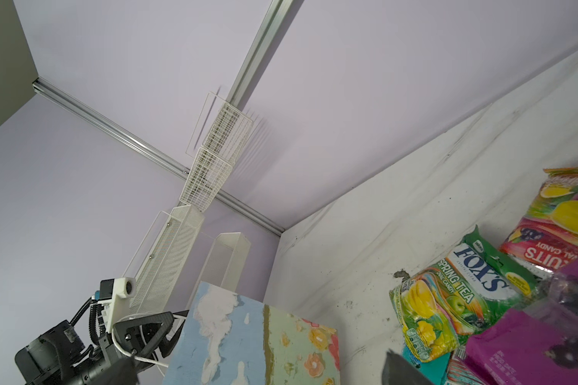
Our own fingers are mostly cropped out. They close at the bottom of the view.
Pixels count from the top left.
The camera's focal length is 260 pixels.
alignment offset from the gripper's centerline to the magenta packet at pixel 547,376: right 21.0 cm, down 8.8 cm
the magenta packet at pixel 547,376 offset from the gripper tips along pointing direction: 5.9 cm
